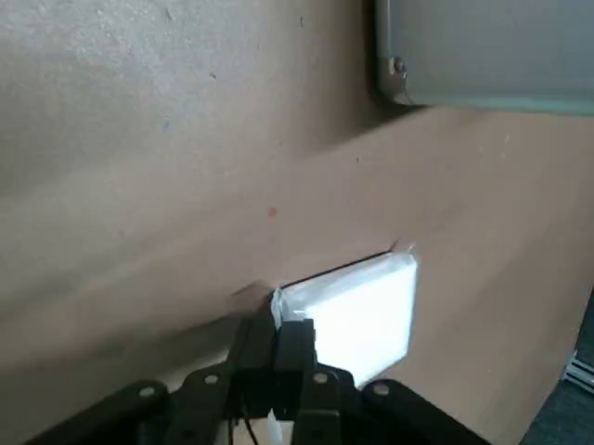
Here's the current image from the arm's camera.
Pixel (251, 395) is 6 cm above the work surface.
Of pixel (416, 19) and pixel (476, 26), pixel (476, 26) is higher.
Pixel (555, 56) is 8 cm above the work surface.
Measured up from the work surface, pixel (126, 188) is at 0 cm.
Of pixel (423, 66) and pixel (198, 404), pixel (198, 404) is higher.
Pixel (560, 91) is 8 cm above the work surface.
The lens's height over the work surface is 13 cm.
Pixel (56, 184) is 0 cm above the work surface.
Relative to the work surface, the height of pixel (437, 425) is 10 cm.
